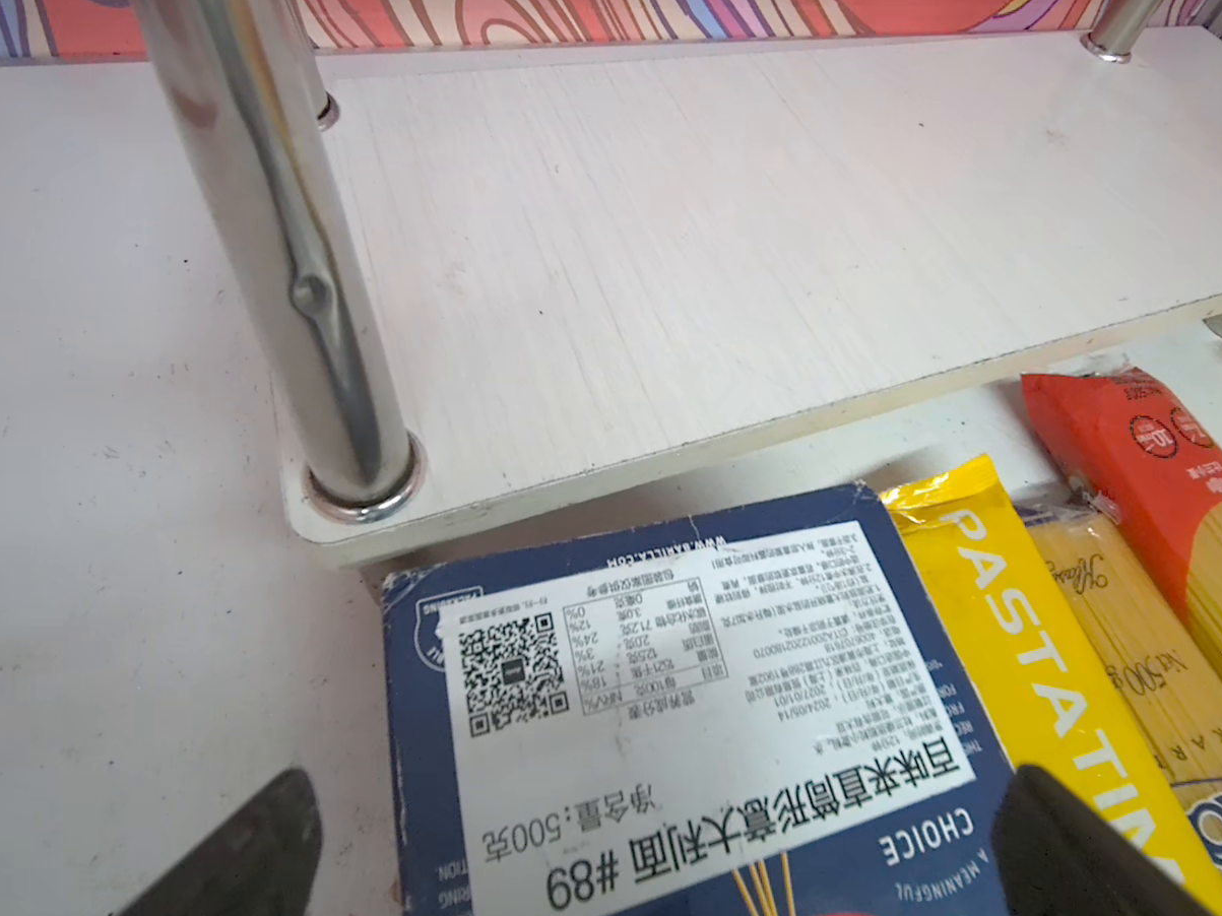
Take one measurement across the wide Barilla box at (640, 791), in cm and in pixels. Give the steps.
Physical size ~ 14.1 cm
Edge pixels: (396, 813), (1006, 760)
Size in the image = sqrt((1006 - 396)**2 + (813 - 760)**2) = 612 px
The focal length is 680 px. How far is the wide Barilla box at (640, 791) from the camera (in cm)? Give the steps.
Distance from the camera = focal length * physical size / size in the image = 680 * 14.1 / 612 = 15.7 cm
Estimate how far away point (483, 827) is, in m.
0.139
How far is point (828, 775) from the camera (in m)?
0.156
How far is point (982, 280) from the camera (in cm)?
27.9
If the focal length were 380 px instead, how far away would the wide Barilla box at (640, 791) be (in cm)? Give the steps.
Distance from the camera = focal length * physical size / size in the image = 380 * 14.1 / 612 = 8.8 cm
